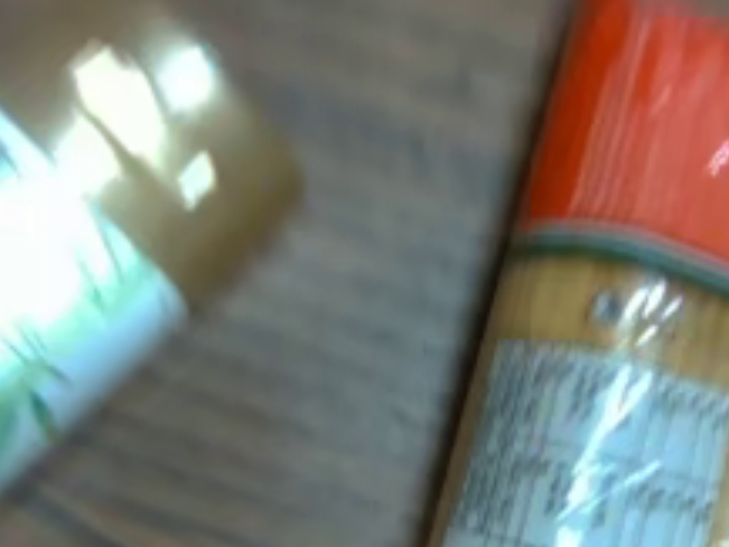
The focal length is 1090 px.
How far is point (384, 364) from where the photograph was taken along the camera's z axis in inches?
7.99

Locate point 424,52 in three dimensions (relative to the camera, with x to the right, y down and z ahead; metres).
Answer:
(0.013, -0.042, 0.216)

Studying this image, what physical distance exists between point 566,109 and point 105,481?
103mm

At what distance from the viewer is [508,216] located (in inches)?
8.33

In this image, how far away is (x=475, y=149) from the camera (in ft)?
0.700

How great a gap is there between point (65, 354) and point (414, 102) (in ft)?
0.287

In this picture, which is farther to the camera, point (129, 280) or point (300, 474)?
point (300, 474)

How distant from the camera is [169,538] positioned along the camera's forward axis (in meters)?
0.192

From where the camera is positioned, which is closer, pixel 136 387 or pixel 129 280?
pixel 129 280

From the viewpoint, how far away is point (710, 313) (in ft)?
0.586

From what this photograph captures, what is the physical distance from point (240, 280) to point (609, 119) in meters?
0.072

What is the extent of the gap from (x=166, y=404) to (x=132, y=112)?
0.057m

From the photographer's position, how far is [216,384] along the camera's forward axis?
199 millimetres

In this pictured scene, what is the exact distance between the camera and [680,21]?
0.627ft

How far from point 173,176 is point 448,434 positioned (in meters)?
0.072

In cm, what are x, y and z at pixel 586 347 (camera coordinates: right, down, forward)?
(3.7, 1.2, 17.8)

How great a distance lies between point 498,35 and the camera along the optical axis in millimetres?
219

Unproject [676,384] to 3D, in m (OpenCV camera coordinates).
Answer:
(0.052, 0.018, 0.176)

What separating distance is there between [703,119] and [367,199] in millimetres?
63

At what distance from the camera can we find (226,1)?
0.698 ft
